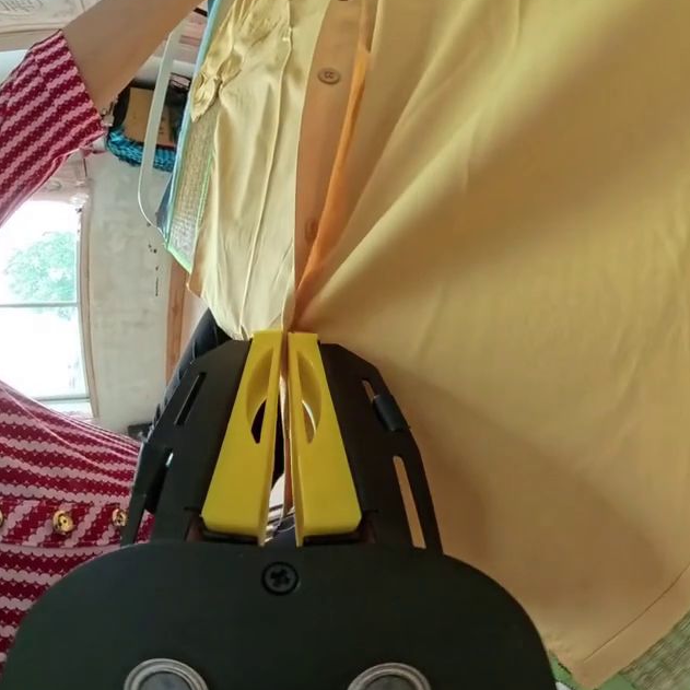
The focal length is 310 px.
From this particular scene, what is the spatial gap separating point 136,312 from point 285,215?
2.87m

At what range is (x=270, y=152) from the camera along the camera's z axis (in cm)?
27.0

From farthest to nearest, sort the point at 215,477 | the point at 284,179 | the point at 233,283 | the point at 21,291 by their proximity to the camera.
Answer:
the point at 21,291, the point at 233,283, the point at 284,179, the point at 215,477

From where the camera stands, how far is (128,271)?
7.264 feet

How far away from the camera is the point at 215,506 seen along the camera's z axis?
5.8cm

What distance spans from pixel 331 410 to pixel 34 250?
3.23 m

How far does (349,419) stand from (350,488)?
20 mm

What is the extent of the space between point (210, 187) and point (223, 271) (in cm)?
16.6

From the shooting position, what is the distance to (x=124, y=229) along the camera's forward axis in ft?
6.67

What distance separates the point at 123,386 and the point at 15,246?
1758mm

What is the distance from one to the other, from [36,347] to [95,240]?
1332 mm

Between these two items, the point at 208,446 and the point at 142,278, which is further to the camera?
the point at 142,278

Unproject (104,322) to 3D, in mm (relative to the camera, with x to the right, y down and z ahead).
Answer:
(-2188, -212, 2229)

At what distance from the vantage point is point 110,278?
212.6cm

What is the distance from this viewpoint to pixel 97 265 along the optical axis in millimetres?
2004

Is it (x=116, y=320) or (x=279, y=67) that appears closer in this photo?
(x=279, y=67)

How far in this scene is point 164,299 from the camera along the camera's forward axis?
2.55 m

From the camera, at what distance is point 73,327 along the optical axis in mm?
2186

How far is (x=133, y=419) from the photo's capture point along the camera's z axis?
2.70 metres

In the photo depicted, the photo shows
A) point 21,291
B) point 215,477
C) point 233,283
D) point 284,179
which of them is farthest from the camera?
point 21,291

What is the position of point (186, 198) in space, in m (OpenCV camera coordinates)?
(-0.323, -0.314, 0.542)

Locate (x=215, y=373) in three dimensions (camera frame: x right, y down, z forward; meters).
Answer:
(-0.040, 0.009, 0.089)

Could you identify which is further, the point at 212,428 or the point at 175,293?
the point at 175,293
